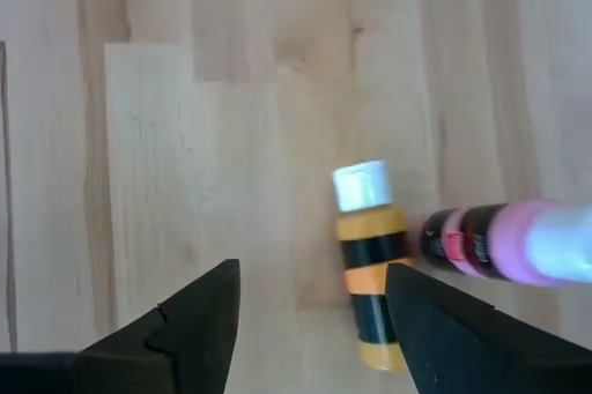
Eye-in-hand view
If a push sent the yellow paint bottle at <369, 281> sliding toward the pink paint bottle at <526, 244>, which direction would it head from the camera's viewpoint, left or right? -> right
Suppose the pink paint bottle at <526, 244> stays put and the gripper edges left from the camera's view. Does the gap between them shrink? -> no
